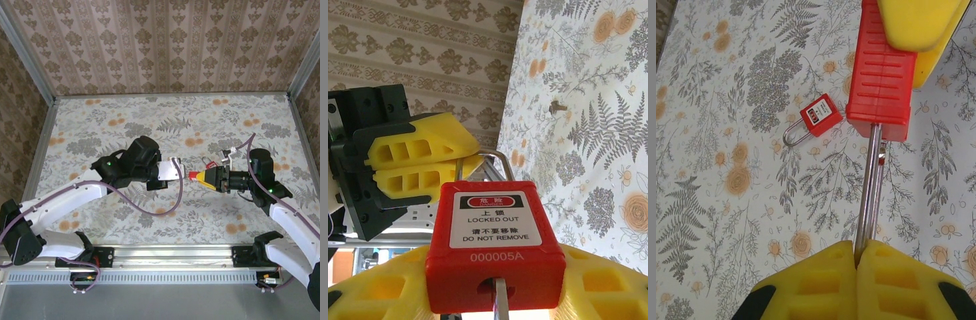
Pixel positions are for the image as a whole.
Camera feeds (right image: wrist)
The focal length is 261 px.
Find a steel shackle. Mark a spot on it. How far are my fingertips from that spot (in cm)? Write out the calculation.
Where the fingertips would meet: pixel (856, 255), depth ~ 9.4 cm
Steel shackle: pixel (869, 193), depth ~ 8.4 cm
Forward = object depth - fingertip depth = 8.4 - 9.4 = -1.0 cm
Right of the fingertips ~ 0.4 cm
Down from the fingertips ~ -2.4 cm
Total distance = sqrt(forward**2 + right**2 + down**2) = sqrt((-1.0)**2 + 0.4**2 + (-2.4)**2) = 2.6 cm
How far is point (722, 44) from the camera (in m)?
0.485
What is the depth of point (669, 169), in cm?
43.9
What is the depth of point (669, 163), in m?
0.444
